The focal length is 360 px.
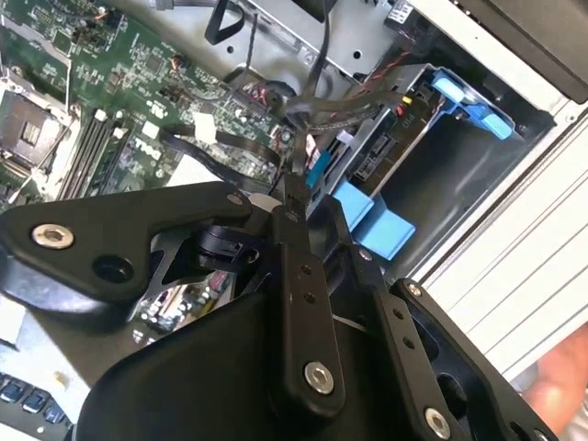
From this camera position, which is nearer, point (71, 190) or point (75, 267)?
point (75, 267)

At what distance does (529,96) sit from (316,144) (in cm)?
14.2

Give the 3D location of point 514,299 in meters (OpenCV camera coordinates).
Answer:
(0.249, 0.090, 0.406)

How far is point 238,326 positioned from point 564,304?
18.31 inches

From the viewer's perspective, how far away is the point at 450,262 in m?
0.39

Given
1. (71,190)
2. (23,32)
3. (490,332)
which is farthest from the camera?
(490,332)

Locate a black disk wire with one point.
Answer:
(308, 120)

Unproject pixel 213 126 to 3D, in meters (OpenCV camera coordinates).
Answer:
(-0.049, -0.057, 0.222)

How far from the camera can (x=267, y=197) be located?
0.433 ft

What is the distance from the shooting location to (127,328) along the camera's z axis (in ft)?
0.23

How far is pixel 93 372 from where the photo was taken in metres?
0.06

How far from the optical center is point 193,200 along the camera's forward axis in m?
0.10

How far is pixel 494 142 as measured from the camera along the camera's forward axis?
8.68 inches

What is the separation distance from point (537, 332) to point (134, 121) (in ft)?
1.62

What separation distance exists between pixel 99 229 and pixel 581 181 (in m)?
0.43

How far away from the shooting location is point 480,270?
15.53 inches

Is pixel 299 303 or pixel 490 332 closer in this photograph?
pixel 299 303

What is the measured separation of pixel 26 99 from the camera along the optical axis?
326 mm
